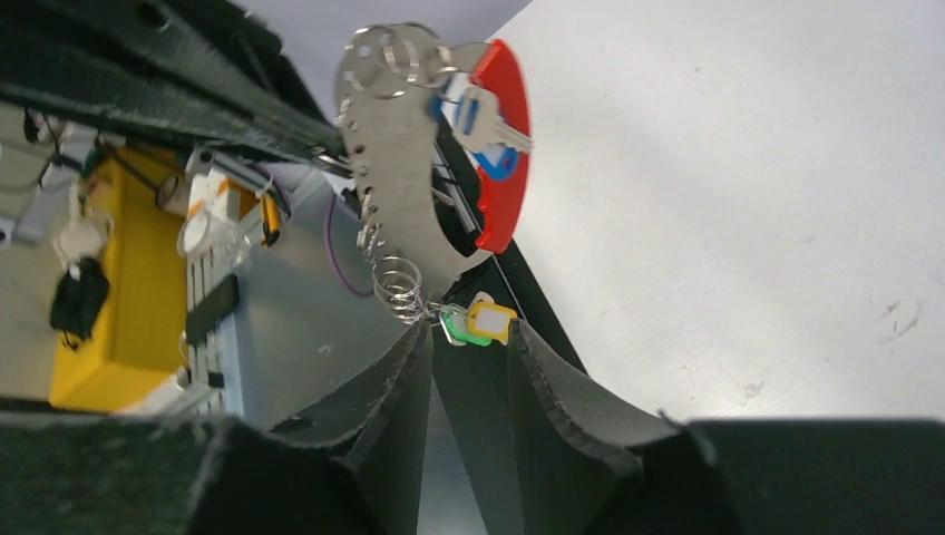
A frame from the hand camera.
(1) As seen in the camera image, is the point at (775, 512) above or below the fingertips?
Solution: The point at (775, 512) appears below the fingertips in the camera image.
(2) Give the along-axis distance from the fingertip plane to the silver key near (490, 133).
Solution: About 0.080 m, forward only.
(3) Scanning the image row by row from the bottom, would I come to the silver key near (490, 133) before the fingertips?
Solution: No.
